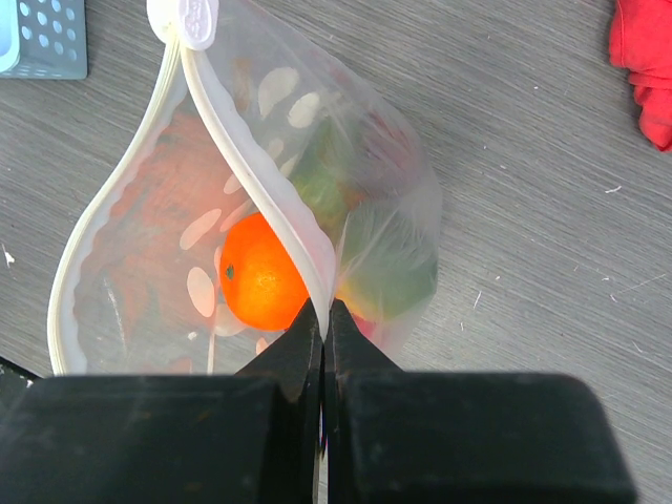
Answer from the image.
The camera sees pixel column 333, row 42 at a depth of 32.7 centimeters.
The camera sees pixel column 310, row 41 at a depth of 32.8 centimeters.
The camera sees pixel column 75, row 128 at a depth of 35.8 centimeters.
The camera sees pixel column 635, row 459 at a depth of 36.5 centimeters.
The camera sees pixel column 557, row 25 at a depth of 31.0 centimeters.
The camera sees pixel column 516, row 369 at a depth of 36.1 centimeters.
